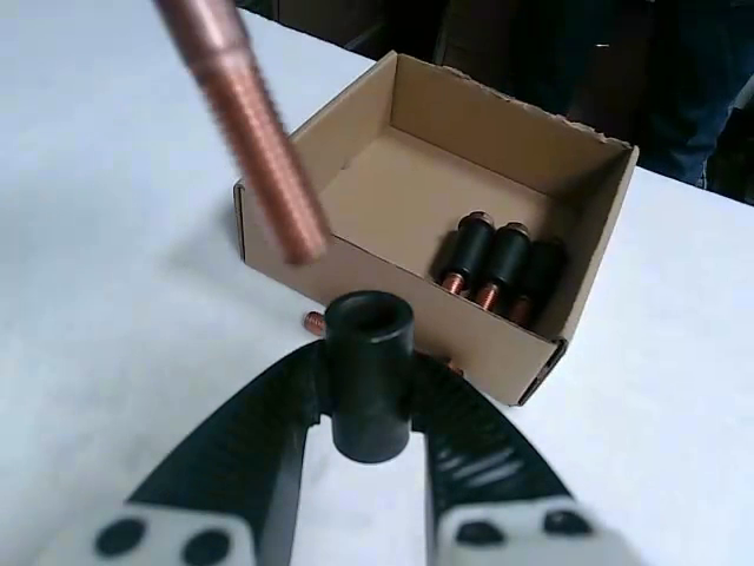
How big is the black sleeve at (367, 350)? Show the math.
Physical size ≈ 4.2 cm
Edges: (364, 462), (370, 290)
Apparent size = √((370 - 364)² + (462 - 290)²) = 172 px
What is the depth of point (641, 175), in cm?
36.8
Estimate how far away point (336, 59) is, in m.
0.404
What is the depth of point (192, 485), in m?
0.084
